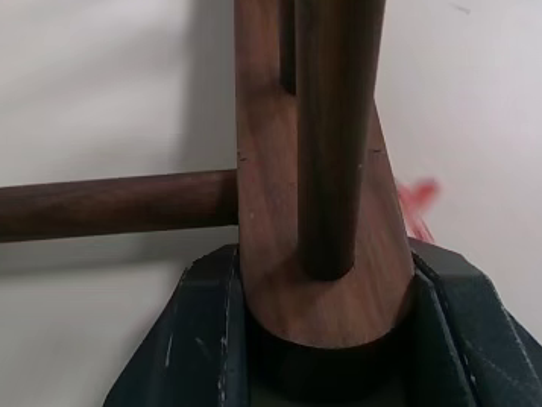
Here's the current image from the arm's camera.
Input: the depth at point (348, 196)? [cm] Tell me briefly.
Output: The range from the camera to point (348, 196) is 7.1 centimetres.
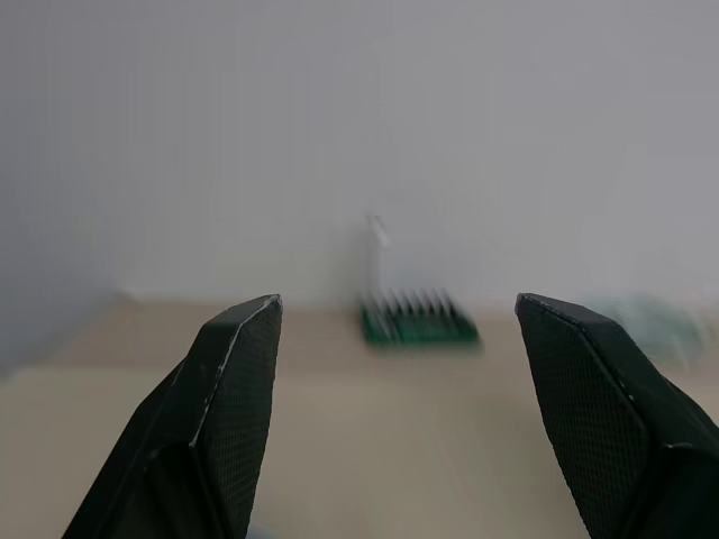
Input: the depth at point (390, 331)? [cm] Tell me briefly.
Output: The range from the camera to point (390, 331) is 57.3 centimetres.
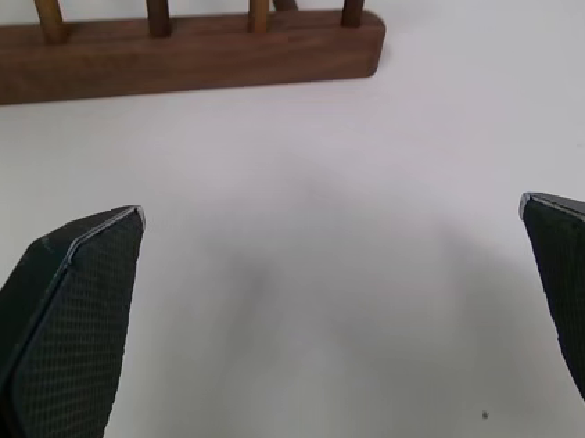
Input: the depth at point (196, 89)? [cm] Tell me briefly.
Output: The range from the camera to point (196, 89) is 20.3 centimetres.
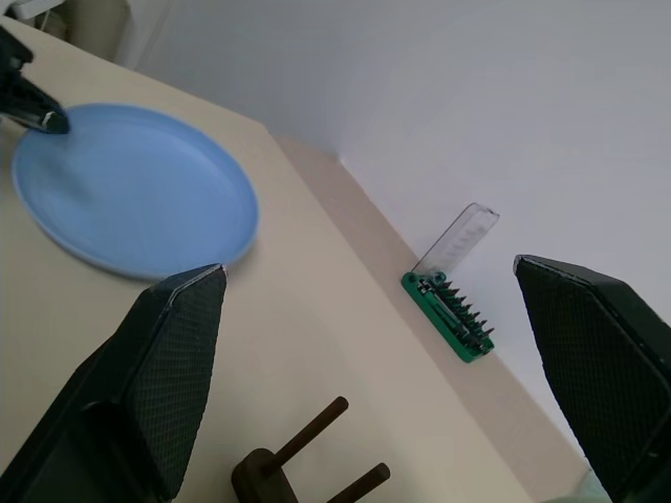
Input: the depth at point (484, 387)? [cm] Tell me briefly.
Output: The range from the camera to point (484, 387) is 52.9 centimetres.
